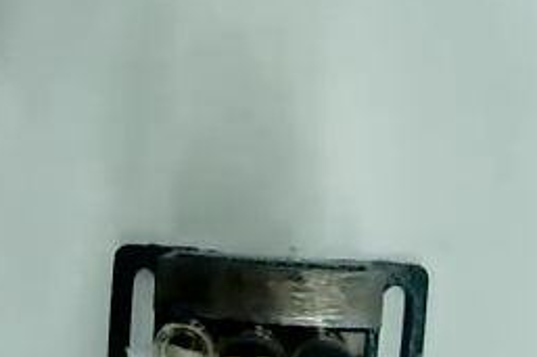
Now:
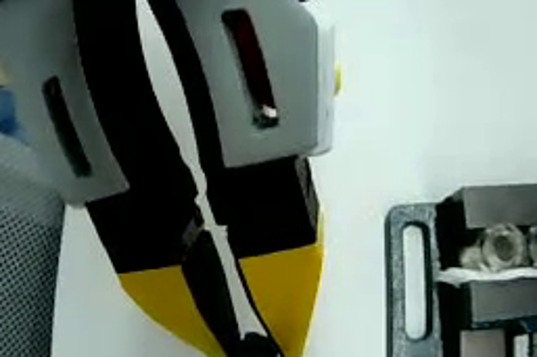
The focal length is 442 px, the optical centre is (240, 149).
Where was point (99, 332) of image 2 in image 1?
out of view
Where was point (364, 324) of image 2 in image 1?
out of view
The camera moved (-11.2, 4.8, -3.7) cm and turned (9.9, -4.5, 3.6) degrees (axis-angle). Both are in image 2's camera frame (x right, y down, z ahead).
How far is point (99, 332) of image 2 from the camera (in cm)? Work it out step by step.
Same point in image 1: out of view, so can't triangulate
Depth ≈ 22.4 cm
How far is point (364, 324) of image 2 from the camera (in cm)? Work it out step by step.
Same point in image 1: out of view, so can't triangulate
Depth ≈ 20.4 cm
